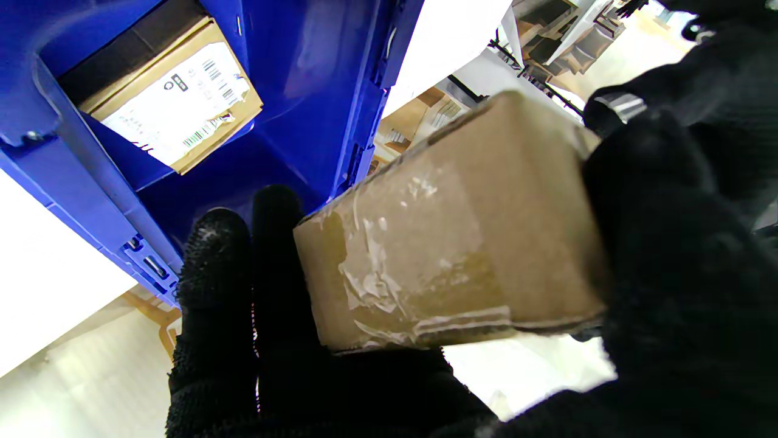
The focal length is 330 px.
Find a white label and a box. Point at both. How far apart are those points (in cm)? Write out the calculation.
White label: pixel (166, 120), depth ≈ 25.9 cm
Box: pixel (452, 254), depth ≈ 7.1 cm
Difference in the image plane ≈ 20.3 cm
Depth difference = 25.9 - 7.1 = 18.8 cm
Total distance = √(difference in the image plane² + depth difference²) = √(20.3² + 18.8²) = 27.7 cm
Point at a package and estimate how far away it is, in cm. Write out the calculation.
Pixel: (163, 87)
Opposite edges: (123, 33), (209, 153)
Apparent span = √((209 - 123)² + (153 - 33)²) = 148 px
Actual span ≈ 11.1 cm
Depth = focal length × actual span / apparent span = 330 × 11.1 / 148 = 24.8 cm
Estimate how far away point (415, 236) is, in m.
0.077
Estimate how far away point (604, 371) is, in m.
0.742
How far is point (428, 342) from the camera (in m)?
0.081
